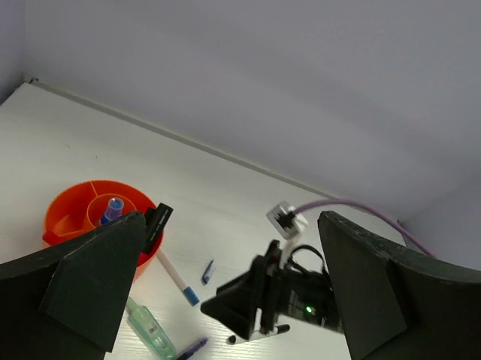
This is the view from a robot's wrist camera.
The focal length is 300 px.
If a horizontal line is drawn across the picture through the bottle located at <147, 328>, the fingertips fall above it.
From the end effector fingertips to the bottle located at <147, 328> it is 13 in.
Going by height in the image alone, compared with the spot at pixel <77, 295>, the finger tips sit higher.
